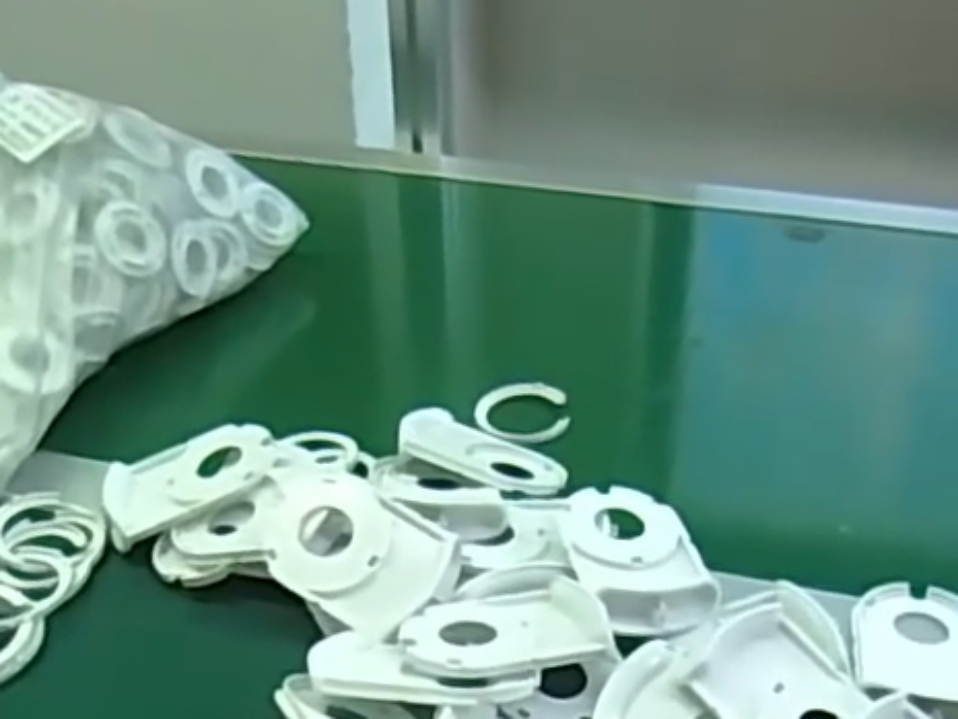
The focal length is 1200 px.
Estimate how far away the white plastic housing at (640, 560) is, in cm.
53.1
